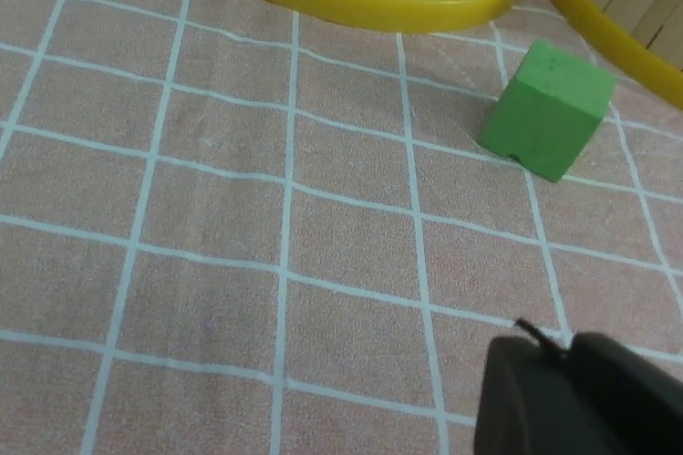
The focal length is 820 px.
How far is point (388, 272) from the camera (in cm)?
27.4
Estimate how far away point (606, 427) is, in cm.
9.3
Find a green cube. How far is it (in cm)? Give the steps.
Pixel: (545, 109)
Edges: (520, 164), (578, 57)
Span in the image = sqrt((578 - 520)^2 + (164 - 57)^2) = 122 px
Physical span: about 4.7 cm
Distance from the camera = focal length * physical span / span in the image = 820 * 4.7 / 122 = 31.6 cm
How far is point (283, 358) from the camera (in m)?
0.240
